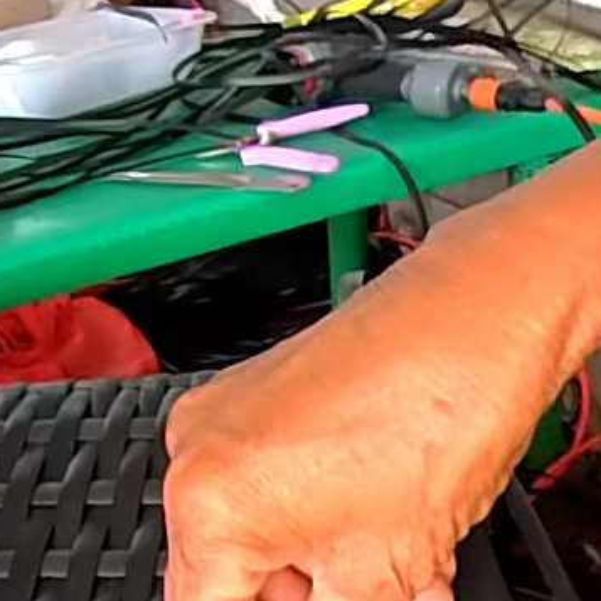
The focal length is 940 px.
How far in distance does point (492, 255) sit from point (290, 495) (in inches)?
2.64

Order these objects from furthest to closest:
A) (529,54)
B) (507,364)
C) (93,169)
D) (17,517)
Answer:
(529,54), (93,169), (17,517), (507,364)

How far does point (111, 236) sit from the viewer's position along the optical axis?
0.676m

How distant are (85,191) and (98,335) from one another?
59.8cm

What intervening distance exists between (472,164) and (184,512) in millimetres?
657

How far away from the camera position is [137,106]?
0.867m

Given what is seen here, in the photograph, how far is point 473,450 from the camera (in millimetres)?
192

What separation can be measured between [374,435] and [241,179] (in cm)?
55.5

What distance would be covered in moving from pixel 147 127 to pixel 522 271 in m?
0.683

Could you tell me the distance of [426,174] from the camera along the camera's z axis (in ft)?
2.620

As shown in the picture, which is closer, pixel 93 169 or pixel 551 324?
pixel 551 324

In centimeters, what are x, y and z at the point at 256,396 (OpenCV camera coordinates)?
(-1.0, 2.1, 20.7)

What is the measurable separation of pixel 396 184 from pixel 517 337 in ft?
1.929

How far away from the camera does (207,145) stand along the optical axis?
0.805 metres

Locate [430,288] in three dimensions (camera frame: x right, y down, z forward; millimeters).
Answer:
(28, -3, 204)

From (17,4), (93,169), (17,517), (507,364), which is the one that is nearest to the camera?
(507,364)

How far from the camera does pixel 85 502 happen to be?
29.9 centimetres

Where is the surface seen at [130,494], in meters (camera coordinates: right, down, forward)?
(-0.054, 0.061, 0.299)

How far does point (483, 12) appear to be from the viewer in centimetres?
100.2

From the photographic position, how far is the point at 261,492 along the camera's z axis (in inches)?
7.69

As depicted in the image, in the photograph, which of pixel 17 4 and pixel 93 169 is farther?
pixel 17 4

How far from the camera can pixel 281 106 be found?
0.893m

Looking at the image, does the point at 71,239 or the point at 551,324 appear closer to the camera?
the point at 551,324
